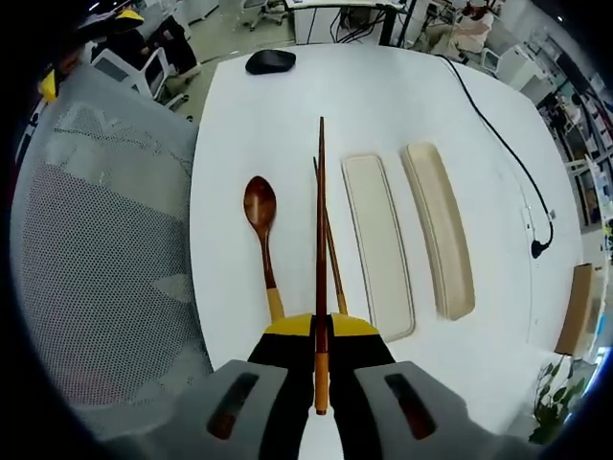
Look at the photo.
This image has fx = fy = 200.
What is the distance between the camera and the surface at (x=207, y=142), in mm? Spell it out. Two hundred sixty-eight millimetres
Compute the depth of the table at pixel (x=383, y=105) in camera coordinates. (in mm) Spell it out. Two hundred eighty-two millimetres
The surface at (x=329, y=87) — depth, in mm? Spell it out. Two hundred ninety-one millimetres
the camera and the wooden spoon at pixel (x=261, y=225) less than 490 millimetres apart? Yes
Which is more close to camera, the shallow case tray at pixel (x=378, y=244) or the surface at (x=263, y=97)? The shallow case tray at pixel (x=378, y=244)
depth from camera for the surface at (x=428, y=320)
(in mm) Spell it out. Two hundred thirteen millimetres
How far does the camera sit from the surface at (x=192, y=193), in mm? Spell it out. Two hundred forty-nine millimetres
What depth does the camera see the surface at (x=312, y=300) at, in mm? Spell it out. Two hundred twenty-one millimetres
